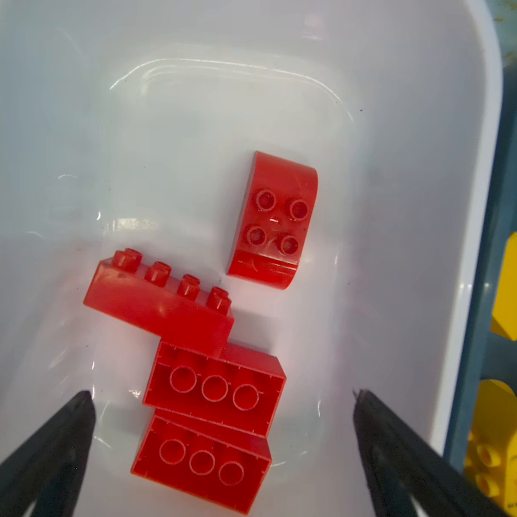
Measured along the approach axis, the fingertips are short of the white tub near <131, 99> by 10 centimeters.
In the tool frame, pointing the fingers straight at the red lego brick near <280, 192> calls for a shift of 3 centimeters to the right and 4 centimeters up.
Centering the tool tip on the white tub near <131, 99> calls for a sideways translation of 4 centimeters to the left.
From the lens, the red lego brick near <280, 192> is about 14 centimeters away.
